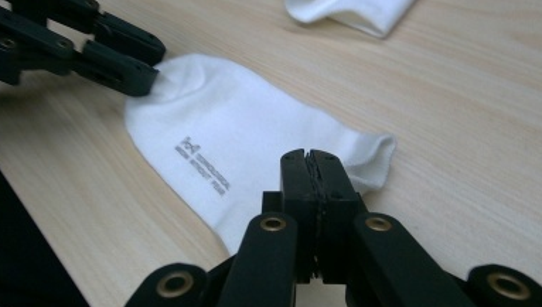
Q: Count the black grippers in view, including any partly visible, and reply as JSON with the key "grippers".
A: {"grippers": 2}
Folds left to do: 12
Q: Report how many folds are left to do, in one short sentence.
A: There are 12 folds left to do.
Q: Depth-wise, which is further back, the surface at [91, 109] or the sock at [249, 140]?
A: the surface at [91, 109]
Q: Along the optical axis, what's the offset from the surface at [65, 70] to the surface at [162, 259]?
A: -0.022 metres
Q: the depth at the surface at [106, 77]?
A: 0.176 metres
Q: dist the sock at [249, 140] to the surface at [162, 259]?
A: 0.072 metres
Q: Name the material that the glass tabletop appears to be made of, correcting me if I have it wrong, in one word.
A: Wood
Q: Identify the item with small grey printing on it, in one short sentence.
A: It is a white sock.
